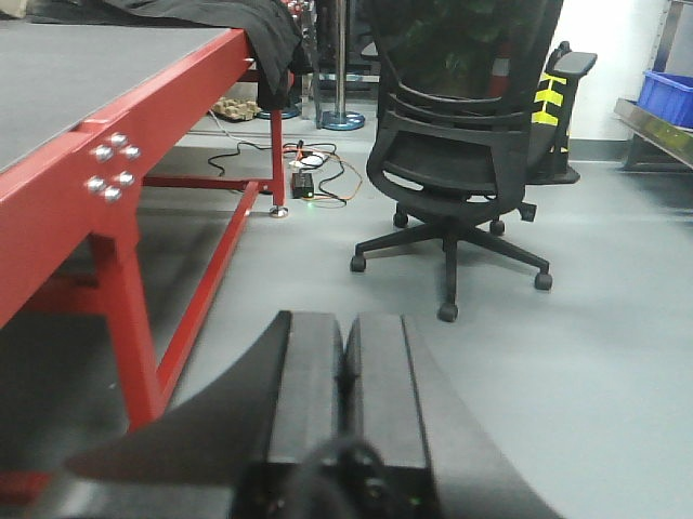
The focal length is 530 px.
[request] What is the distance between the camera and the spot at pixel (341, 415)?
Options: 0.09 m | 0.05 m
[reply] 0.09 m
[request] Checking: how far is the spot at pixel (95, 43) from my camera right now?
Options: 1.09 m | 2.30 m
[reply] 1.09 m
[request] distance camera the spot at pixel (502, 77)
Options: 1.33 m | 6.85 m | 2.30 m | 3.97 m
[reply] 1.33 m
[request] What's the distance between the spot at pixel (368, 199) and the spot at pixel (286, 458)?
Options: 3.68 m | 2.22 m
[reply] 2.22 m
